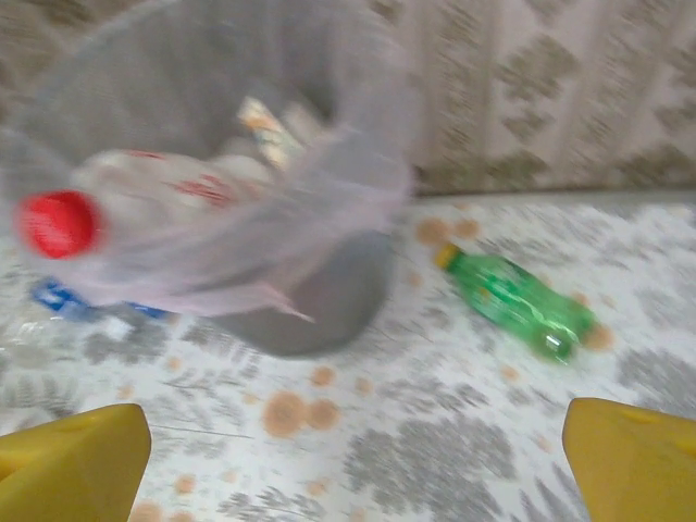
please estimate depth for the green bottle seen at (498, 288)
around 400 millimetres
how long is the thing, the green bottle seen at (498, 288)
around 155 millimetres
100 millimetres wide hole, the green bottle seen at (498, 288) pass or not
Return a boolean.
true
